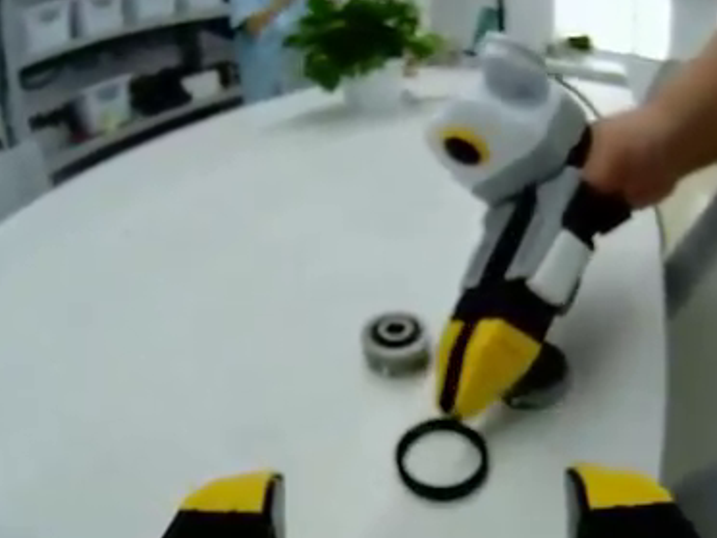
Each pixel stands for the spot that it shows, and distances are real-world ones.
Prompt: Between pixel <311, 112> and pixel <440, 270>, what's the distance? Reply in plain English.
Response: The estimated distance from pixel <440, 270> to pixel <311, 112> is 82.7 centimeters.

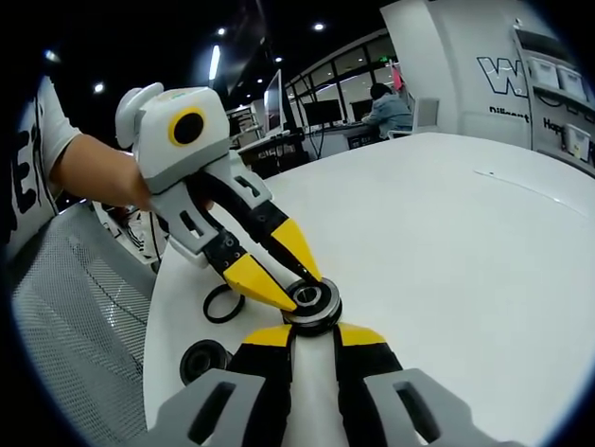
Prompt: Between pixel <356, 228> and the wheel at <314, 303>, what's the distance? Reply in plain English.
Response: The estimated distance from the wheel at <314, 303> to pixel <356, 228> is 12.3 centimeters.

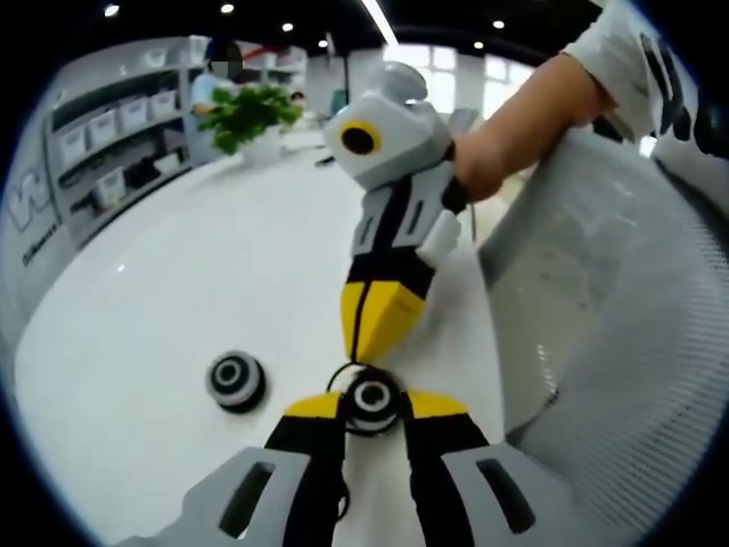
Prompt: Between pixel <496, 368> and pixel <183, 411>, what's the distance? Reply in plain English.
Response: The estimated distance from pixel <183, 411> to pixel <496, 368> is 23.9 centimeters.

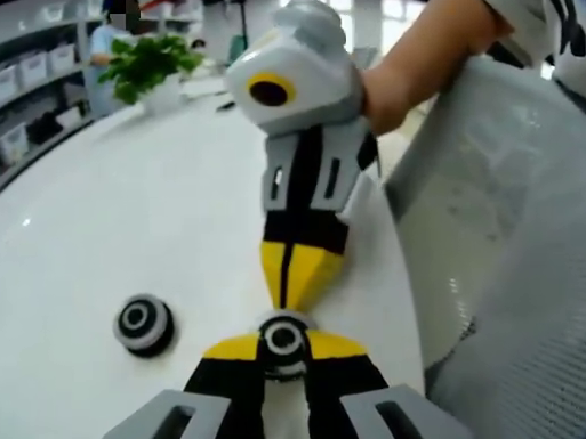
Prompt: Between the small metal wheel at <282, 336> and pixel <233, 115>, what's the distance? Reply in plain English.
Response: The estimated distance from pixel <233, 115> to the small metal wheel at <282, 336> is 53.7 centimeters.

